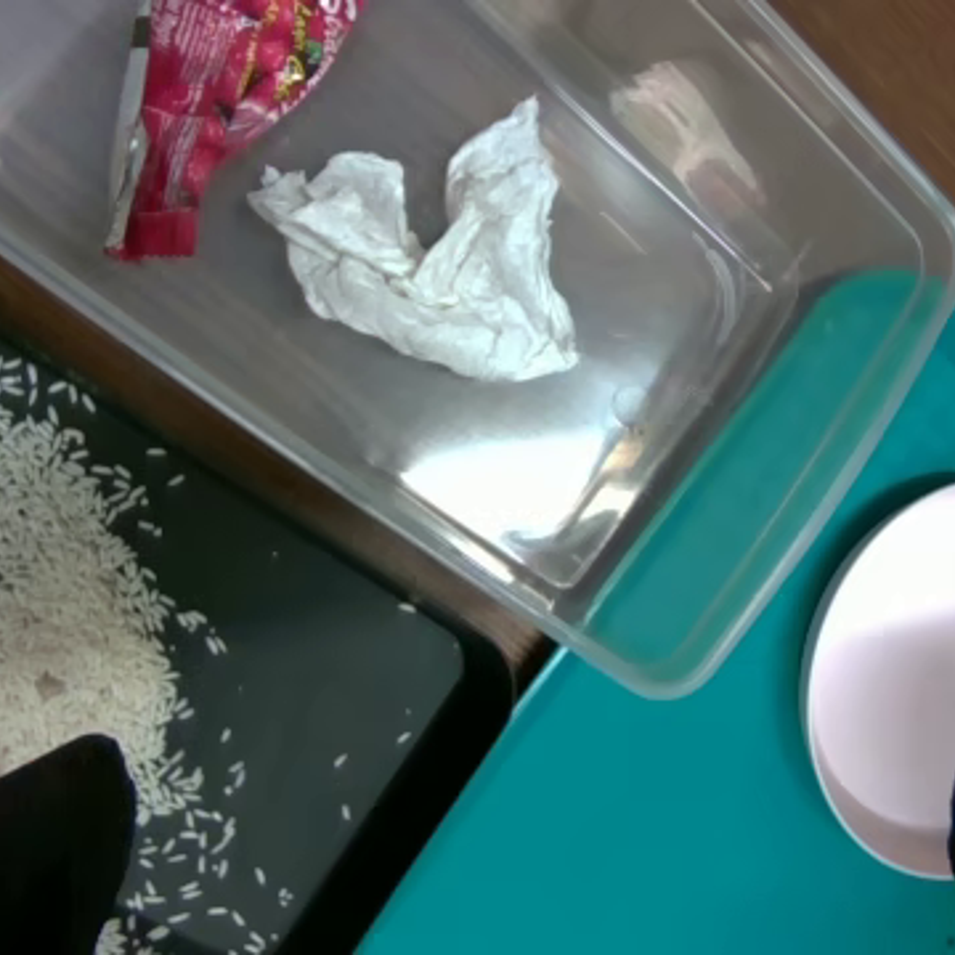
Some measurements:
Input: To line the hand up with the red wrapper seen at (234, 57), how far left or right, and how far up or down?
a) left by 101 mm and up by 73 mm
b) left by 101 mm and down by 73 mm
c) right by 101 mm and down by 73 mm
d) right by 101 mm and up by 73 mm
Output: a) left by 101 mm and up by 73 mm
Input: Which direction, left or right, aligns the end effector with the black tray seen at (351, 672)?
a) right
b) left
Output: b) left
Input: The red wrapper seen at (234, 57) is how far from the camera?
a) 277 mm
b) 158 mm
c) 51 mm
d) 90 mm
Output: a) 277 mm
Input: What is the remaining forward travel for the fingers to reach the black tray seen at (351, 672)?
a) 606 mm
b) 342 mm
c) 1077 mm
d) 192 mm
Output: d) 192 mm
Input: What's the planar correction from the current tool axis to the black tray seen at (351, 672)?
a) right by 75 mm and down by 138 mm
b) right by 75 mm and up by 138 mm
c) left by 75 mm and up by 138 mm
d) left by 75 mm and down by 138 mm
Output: d) left by 75 mm and down by 138 mm
